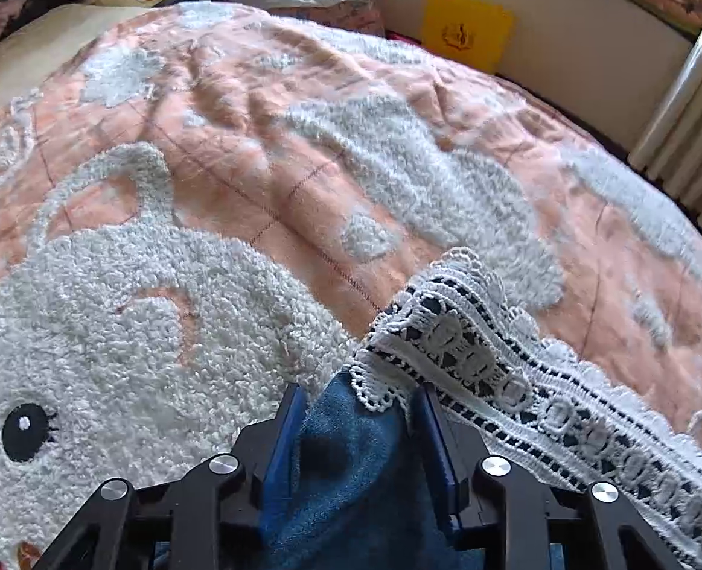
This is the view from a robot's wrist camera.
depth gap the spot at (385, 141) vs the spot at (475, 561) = 11.1 cm
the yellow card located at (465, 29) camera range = 107.1 cm
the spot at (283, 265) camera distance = 14.5 cm
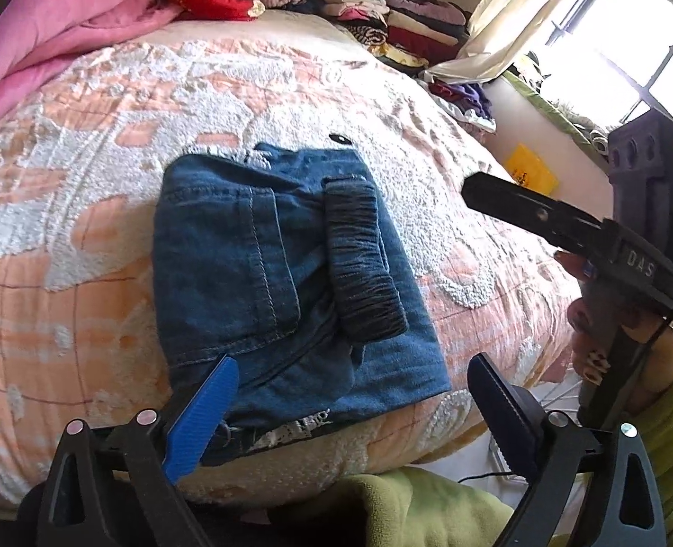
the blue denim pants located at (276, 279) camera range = 14.8 cm
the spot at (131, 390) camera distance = 13.3 cm
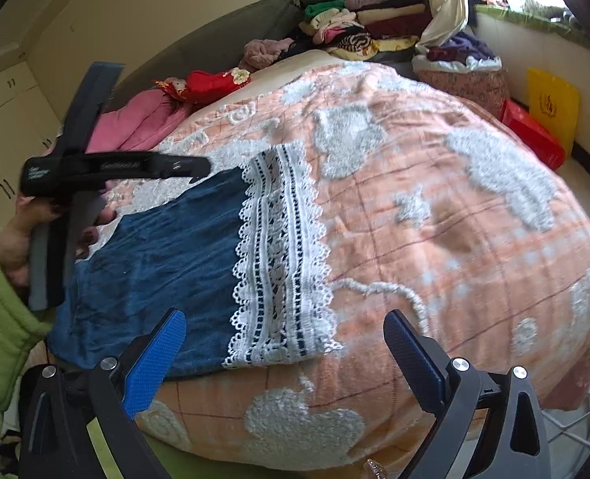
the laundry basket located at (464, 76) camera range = 79.6 cm
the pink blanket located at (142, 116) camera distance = 84.4 cm
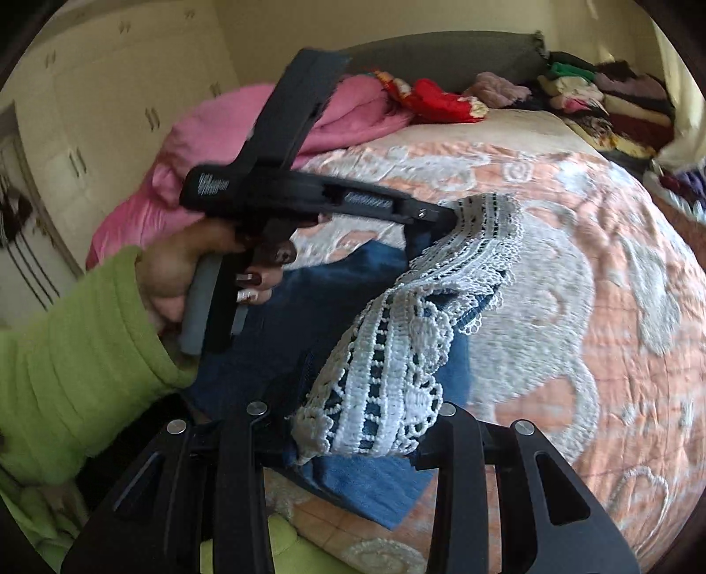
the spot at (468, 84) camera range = 131.2 cm
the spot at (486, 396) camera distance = 16.3 cm
